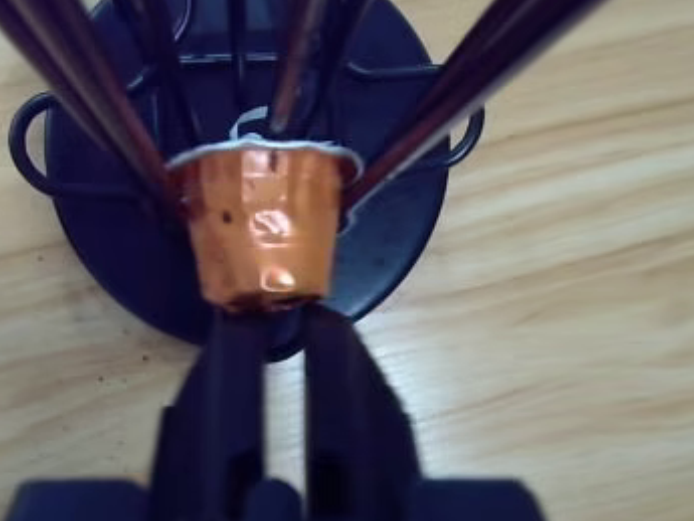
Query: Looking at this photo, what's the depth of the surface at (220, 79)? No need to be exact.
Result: 17 cm
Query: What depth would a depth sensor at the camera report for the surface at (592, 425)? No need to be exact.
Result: 19 cm
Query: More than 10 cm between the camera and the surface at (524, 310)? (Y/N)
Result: Y
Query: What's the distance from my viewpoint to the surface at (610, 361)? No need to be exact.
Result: 19 cm
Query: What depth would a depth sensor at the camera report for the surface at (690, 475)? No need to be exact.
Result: 20 cm
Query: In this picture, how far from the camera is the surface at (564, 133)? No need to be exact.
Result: 19 cm
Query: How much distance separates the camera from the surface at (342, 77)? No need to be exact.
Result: 17 cm
